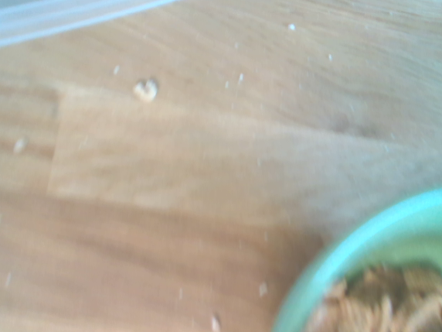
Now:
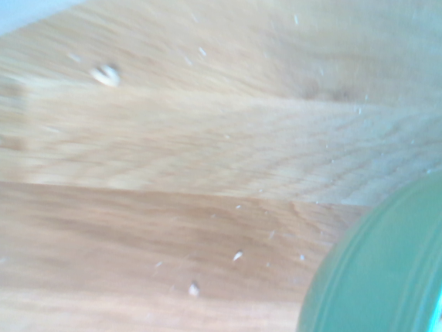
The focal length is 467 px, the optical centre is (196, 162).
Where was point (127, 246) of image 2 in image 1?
[151, 269]
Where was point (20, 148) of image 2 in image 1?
[49, 156]
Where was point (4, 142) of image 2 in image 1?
[30, 148]
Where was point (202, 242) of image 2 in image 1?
[228, 270]
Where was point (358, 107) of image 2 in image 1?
[384, 146]
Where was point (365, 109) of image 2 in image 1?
[392, 148]
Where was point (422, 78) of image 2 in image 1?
out of view
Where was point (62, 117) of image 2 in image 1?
[95, 128]
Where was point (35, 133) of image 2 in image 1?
[64, 142]
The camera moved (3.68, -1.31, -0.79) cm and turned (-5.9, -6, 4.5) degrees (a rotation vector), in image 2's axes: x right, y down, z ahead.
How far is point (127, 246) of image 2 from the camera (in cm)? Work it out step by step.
Same point in image 1: (151, 269)
Lens distortion: small
Corrected for the turn = (151, 269) rotated by (5.9, 6, -4.5) degrees = (207, 220)
Parallax in x = 207 - 127 = 80 px
Pixels from centre = 207 - 196 = 11 px
Depth = (focal length · move right - pixels from centre · move ahead) / parallax = (467 · 3.68 - 11 · (-0.79)) / 80 = (1718.56 - (-8.69)) / 80 = 1727.25 / 80 = 21.6 cm
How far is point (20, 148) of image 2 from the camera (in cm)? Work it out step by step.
Same point in image 1: (49, 156)
Lens distortion: small
Corrected for the turn = (49, 156) rotated by (5.9, 6, -4.5) degrees = (99, 118)
Parallax in x = 99 - 20 = 79 px
Pixels from centre = 99 - 196 = -97 px
Depth = (focal length · move right - pixels from centre · move ahead) / parallax = (467 · 3.68 - (-97) · (-0.79)) / 79 = (1718.56 - 76.63) / 79 = 1641.93 / 79 = 20.8 cm
